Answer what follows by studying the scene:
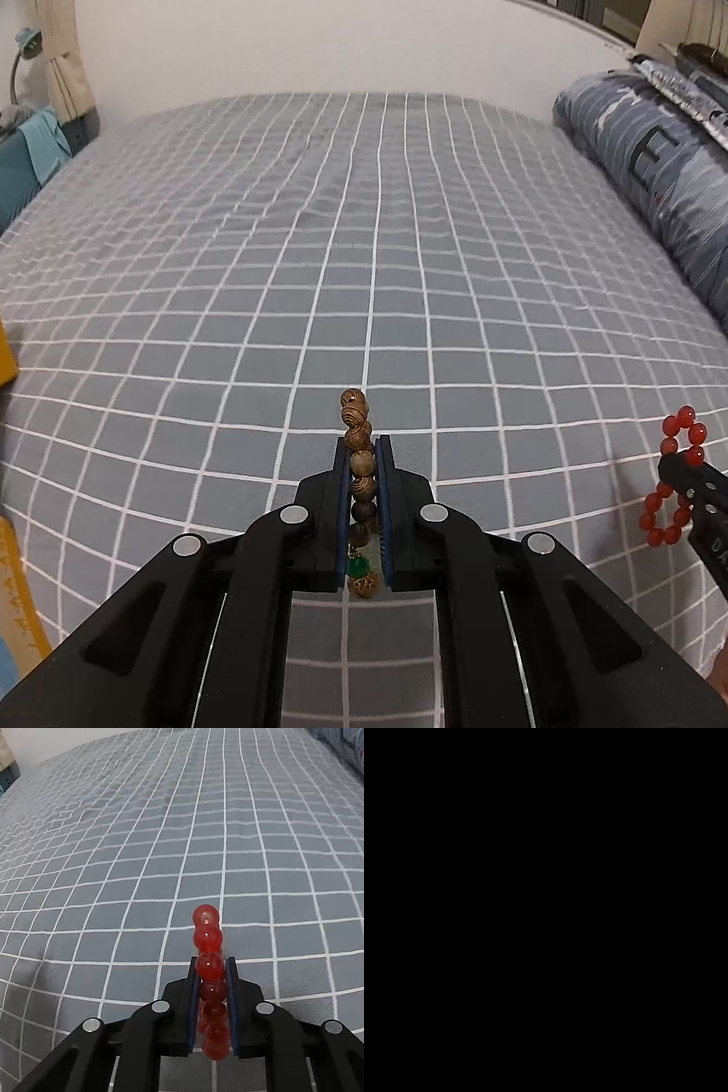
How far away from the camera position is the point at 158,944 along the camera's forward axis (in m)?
0.206

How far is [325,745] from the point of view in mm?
467

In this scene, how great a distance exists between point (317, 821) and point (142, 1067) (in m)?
0.373

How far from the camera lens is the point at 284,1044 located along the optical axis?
0.166 feet

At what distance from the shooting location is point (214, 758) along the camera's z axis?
486 millimetres

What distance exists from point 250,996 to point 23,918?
322 mm

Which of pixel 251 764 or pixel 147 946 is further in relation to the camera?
pixel 251 764

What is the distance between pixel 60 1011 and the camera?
17.9 centimetres

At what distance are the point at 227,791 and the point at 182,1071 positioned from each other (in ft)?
1.418

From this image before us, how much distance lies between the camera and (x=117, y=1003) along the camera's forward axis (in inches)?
7.00

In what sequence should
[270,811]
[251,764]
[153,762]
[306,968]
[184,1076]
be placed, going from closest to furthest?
[184,1076], [306,968], [270,811], [251,764], [153,762]

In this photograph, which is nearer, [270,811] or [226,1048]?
[226,1048]

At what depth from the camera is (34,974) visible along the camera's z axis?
0.208m

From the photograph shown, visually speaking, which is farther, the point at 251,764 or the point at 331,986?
the point at 251,764

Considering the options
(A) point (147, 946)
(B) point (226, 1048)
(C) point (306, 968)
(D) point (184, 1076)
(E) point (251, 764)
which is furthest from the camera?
(E) point (251, 764)

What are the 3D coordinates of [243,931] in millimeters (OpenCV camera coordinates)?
(56, 20, 199)

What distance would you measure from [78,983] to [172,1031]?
16.5cm

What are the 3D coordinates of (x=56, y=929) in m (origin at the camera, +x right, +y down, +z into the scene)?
(-0.156, 0.023, 0.243)

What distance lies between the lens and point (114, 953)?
209mm

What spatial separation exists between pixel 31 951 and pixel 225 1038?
24.7cm

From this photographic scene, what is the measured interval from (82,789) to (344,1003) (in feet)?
2.351

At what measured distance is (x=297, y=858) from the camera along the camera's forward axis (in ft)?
0.798

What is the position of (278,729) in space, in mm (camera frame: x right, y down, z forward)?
(305, -635, 536)
